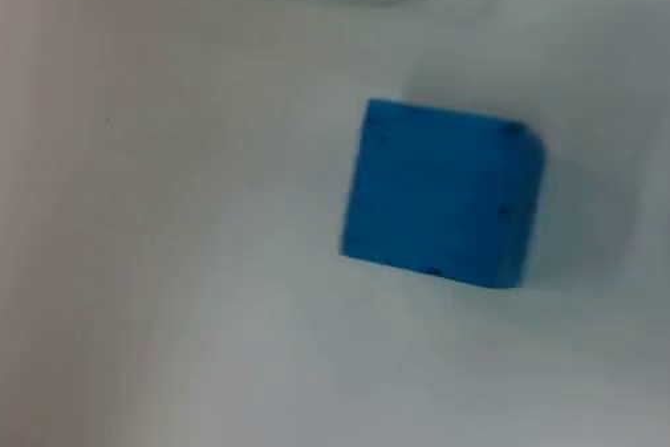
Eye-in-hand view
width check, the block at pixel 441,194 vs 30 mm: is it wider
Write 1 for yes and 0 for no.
1
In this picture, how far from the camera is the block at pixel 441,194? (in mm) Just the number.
243
